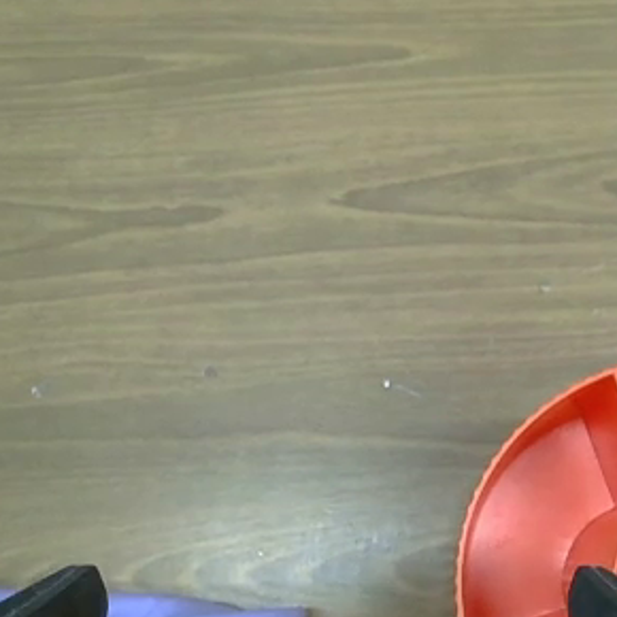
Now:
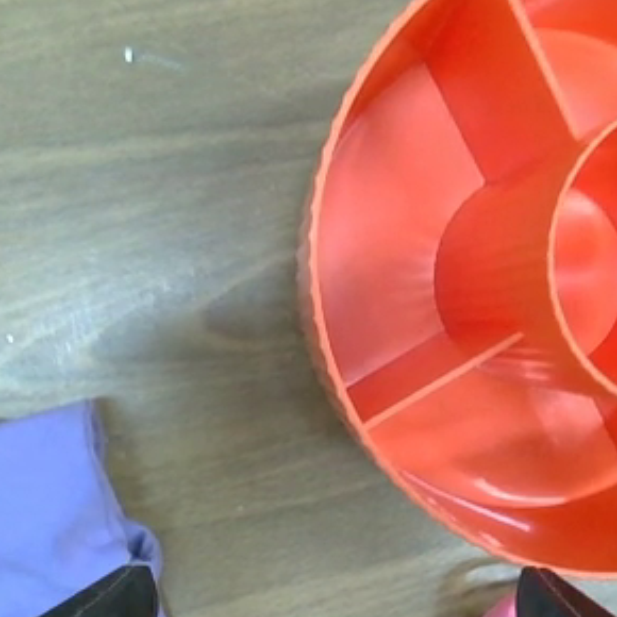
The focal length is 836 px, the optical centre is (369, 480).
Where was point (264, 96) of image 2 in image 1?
[473, 423]
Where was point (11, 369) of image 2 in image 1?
[255, 574]
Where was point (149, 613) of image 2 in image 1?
on the gripper
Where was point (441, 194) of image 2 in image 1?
[585, 513]
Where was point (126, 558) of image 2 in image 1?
out of view
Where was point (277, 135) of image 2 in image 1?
[476, 449]
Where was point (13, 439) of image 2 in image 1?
out of view
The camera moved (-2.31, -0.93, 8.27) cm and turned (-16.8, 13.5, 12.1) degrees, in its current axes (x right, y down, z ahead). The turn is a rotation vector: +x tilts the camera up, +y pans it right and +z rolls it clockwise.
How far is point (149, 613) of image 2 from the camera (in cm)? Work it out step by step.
In image 1: it moves with the camera, so can't triangulate
Depth: about 15.0 cm
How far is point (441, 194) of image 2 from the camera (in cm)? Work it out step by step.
In image 1: (585, 513)
Lens distortion: small
Corrected for the turn = (585, 513) rotated by (16.8, -13.5, -12.1) degrees = (364, 241)
Shift in x = 364 - 441 = -77 px
Pixels from centre = 364 - 369 = -5 px
Depth = (focal length * move right - pixels from centre * move ahead) / shift = (836 * (-2.31) - (-5) * 8.27) / (-77) = (-1931.16 - (-41.35)) / (-77) = -1889.81 / (-77) = 24.5 cm
